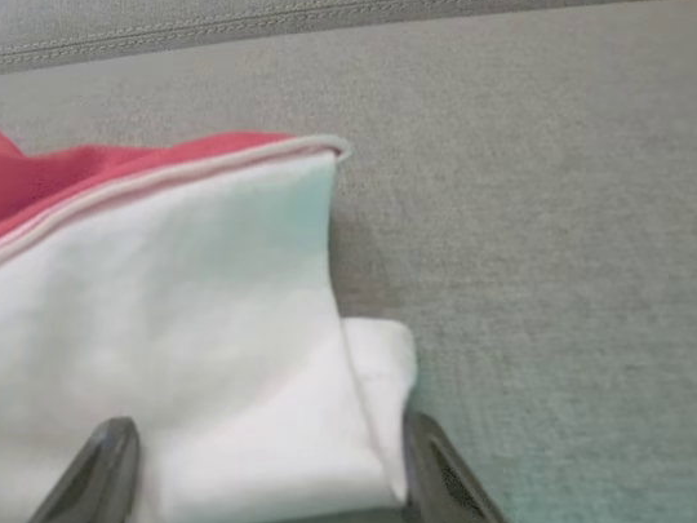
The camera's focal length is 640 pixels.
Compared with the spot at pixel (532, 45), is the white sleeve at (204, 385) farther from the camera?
no

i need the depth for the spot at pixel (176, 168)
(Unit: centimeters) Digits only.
12.2

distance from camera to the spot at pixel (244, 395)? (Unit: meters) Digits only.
0.103

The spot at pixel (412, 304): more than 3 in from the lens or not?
yes

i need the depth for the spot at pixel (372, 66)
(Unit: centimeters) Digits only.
23.6

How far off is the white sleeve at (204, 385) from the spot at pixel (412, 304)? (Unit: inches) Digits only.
1.9

